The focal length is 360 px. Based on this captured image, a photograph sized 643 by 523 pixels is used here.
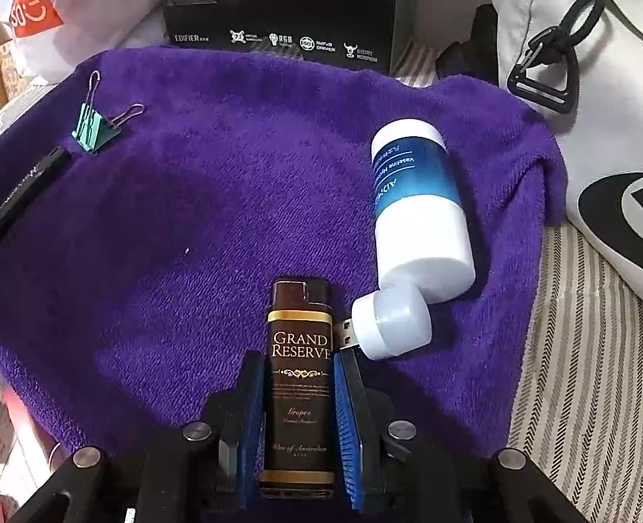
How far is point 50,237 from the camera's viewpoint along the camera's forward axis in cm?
16.4

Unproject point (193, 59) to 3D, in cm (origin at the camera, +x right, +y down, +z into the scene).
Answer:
(-8.4, -13.7, 20.6)

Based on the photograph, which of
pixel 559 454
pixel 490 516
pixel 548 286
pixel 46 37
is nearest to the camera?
pixel 490 516

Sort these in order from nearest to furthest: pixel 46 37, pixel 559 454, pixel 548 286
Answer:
1. pixel 559 454
2. pixel 548 286
3. pixel 46 37

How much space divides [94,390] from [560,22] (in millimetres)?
249

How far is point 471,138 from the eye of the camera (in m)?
0.161

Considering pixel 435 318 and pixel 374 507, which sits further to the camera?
pixel 435 318

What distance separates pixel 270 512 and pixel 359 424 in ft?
0.171

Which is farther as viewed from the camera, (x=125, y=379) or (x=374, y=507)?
(x=125, y=379)

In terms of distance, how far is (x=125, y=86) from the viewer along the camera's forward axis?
228 millimetres

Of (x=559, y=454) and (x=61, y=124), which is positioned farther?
(x=61, y=124)

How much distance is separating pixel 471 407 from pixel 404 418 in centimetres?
2.8

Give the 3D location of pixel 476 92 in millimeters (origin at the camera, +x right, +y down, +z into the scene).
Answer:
(82, -88, 163)

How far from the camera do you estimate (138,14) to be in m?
0.249

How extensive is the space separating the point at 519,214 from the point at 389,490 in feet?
0.379

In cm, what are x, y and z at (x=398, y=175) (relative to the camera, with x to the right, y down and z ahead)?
(3.0, -3.3, 13.6)

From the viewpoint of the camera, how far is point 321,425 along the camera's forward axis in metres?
0.106

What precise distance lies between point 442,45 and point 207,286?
29.7 cm

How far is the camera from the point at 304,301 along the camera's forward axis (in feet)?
0.431

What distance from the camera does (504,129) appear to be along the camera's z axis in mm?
151

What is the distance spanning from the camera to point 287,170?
18.1 cm

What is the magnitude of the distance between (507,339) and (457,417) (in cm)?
2.8

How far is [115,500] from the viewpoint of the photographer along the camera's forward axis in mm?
58
